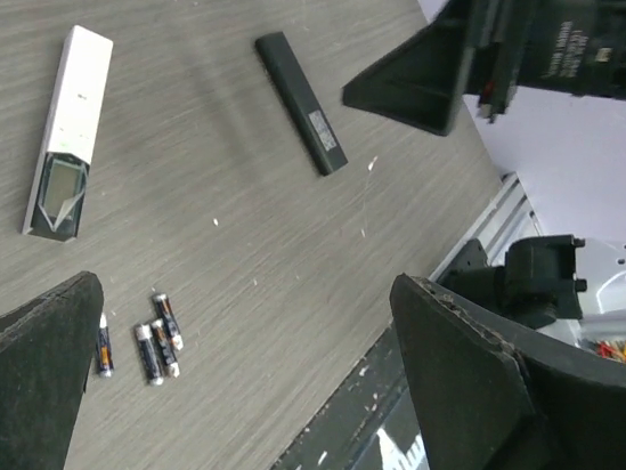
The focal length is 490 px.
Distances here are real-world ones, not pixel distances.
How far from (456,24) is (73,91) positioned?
24.5cm

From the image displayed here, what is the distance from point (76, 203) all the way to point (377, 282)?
1.082 ft

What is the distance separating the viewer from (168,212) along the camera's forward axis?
37.6cm

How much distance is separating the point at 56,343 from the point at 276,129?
1.298 feet

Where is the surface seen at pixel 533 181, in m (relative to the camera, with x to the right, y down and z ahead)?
(0.348, -0.085, 0.818)

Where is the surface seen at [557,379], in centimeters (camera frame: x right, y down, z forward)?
(3.4, 2.0, 7.3)

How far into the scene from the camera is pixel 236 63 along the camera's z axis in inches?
18.09

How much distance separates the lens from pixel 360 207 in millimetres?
544

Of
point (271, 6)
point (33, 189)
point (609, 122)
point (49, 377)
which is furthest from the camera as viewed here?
point (609, 122)

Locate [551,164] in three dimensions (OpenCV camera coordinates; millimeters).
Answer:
(364, -109, 791)

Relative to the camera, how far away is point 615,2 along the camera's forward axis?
0.28m

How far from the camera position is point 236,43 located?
46.4 centimetres

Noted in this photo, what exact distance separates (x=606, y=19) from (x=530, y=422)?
280 millimetres

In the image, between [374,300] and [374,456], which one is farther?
[374,300]

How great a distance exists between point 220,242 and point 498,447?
33.5 centimetres

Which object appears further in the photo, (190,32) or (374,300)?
(374,300)

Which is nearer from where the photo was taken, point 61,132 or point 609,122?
point 61,132

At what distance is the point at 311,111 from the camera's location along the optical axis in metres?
0.50

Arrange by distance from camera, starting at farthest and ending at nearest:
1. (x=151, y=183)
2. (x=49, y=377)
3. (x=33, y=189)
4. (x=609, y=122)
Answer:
(x=609, y=122)
(x=151, y=183)
(x=33, y=189)
(x=49, y=377)

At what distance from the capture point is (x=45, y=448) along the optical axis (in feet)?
0.33

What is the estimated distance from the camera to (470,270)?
24.15 inches

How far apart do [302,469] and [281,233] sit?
202mm

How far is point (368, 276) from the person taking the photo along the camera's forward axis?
1.731 feet
